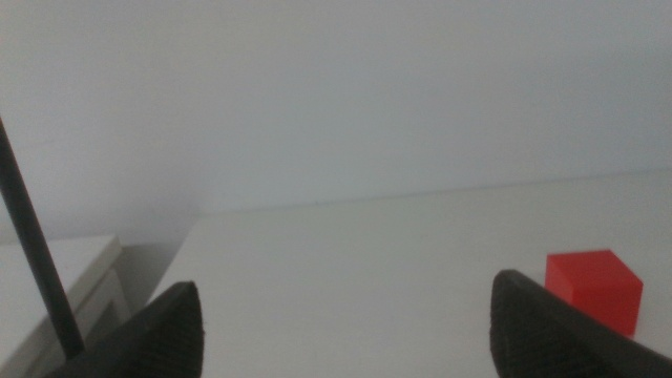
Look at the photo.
From fingertips to the thin dark rod at (x=36, y=247), what's the distance? In cm, please.
42.9cm
